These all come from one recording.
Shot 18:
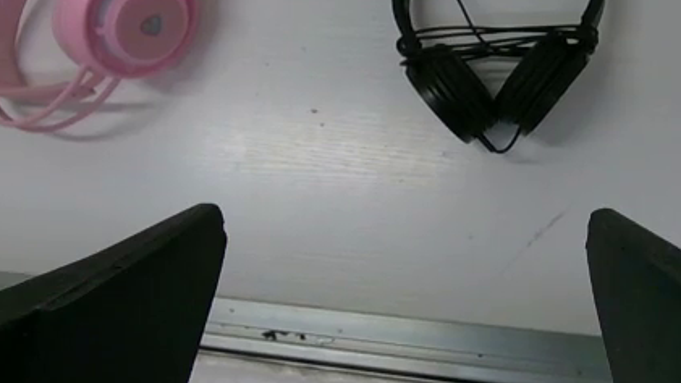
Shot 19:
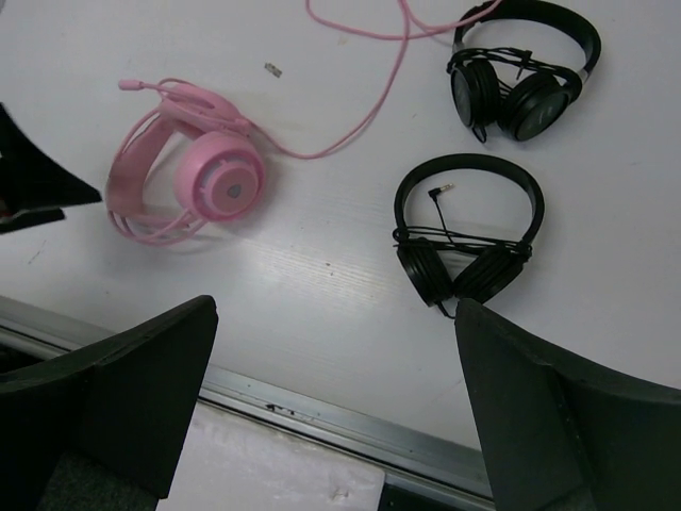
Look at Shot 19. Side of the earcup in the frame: left.
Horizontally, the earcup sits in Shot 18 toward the right.
